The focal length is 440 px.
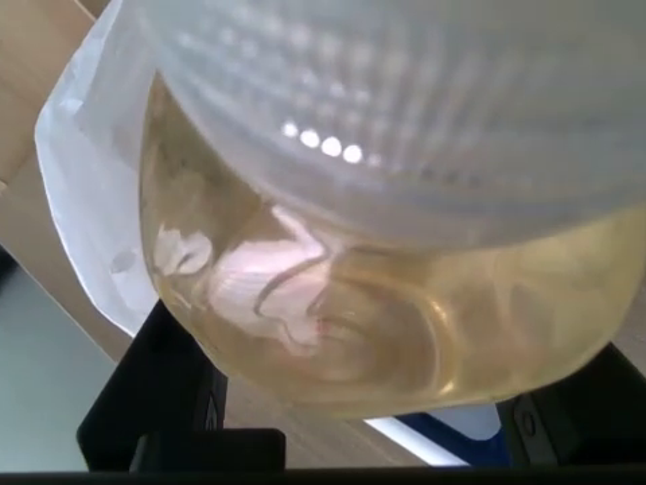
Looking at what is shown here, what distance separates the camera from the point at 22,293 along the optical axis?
153.5cm

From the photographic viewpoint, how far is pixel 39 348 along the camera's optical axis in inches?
55.07

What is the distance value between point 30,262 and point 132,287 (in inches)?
12.07

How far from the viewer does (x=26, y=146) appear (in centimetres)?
62.9

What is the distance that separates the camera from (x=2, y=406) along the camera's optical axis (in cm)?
134.1

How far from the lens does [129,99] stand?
348mm

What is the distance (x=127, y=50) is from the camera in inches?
13.20

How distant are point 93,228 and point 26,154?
0.44 metres

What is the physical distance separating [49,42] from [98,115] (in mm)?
372

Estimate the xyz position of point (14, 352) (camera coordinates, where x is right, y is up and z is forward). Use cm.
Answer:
(-102.8, -36.6, 142.7)

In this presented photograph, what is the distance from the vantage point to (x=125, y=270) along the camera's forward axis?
1.039 ft

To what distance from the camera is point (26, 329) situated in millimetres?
1453

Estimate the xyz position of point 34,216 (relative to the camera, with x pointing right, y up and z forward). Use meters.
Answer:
(-0.382, 0.035, 0.569)

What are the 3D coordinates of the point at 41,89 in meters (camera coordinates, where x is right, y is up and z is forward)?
(-0.402, 0.218, 0.611)

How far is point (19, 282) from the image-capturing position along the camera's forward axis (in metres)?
1.56

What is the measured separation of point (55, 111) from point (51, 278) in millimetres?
245

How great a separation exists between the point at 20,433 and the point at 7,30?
3.972 ft

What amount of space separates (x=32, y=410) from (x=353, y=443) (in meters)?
1.39
